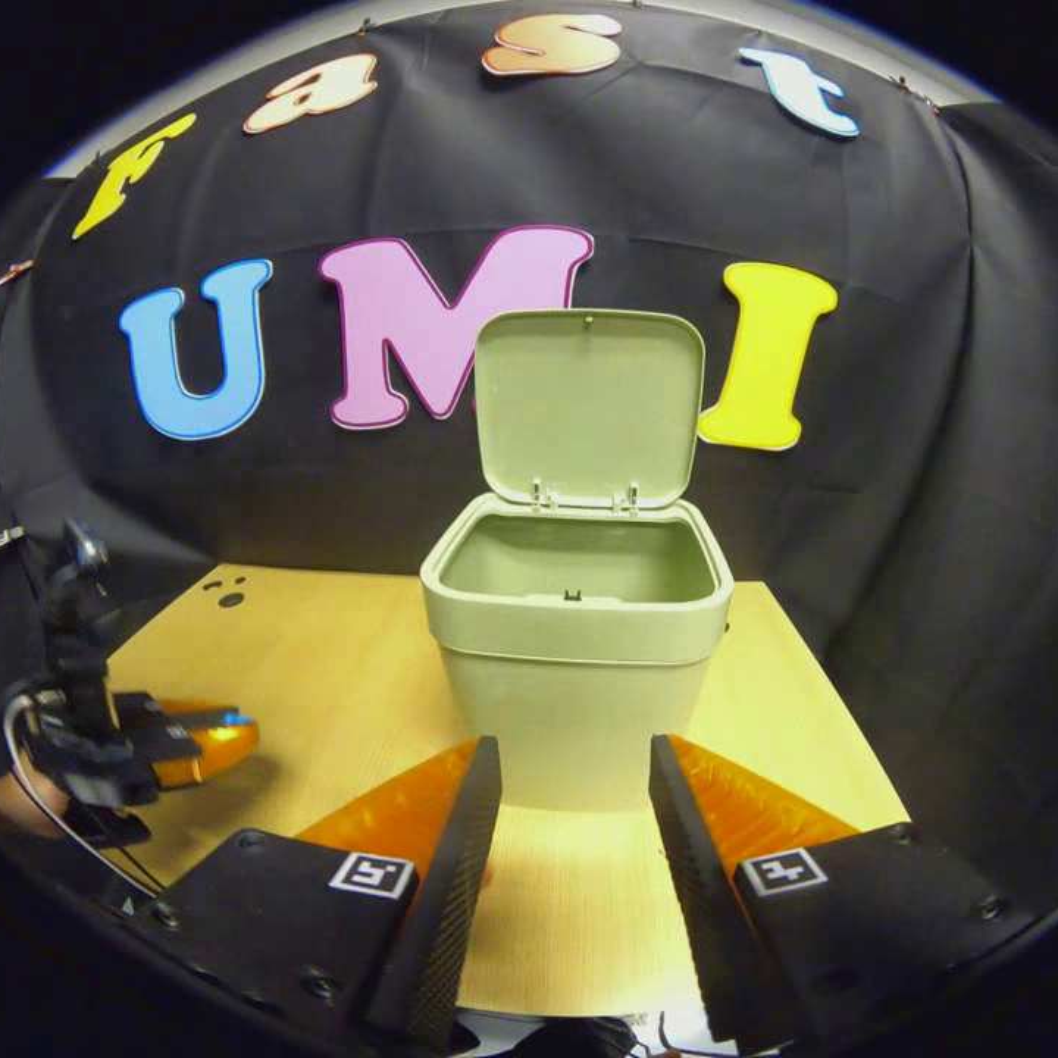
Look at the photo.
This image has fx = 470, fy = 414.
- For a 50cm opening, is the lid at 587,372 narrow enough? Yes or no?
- yes
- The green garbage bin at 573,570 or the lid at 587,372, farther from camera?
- The green garbage bin.
